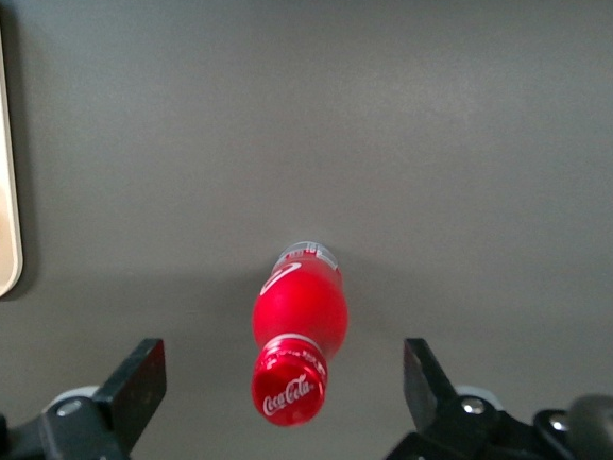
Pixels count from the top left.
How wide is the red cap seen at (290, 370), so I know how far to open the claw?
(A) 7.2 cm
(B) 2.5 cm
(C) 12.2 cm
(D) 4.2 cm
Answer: (B) 2.5 cm
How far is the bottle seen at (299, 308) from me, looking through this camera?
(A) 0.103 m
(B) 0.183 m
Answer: (B) 0.183 m
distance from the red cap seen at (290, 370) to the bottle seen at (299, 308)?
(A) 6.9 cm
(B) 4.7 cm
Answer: (B) 4.7 cm
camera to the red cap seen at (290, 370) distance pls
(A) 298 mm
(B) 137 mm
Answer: (B) 137 mm
